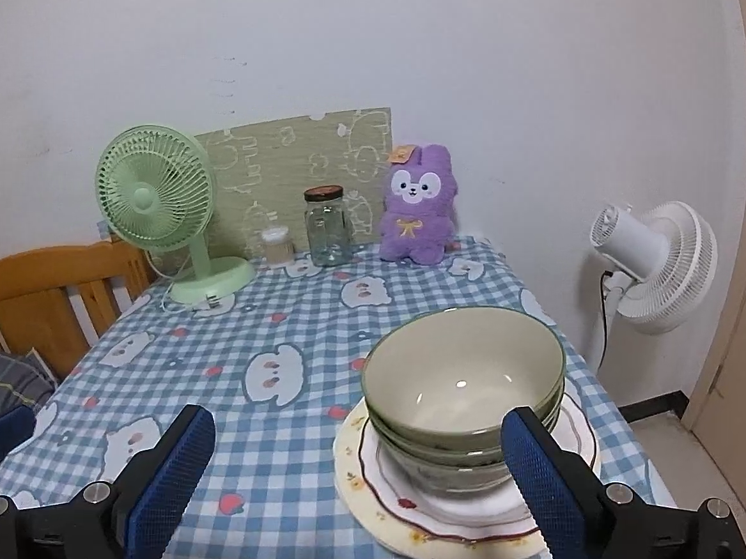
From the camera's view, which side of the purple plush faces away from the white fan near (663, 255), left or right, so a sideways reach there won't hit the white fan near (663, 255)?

Left

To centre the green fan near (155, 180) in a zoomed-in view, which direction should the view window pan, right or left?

Left

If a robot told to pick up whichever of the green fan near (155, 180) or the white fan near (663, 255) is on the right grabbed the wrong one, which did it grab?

The green fan

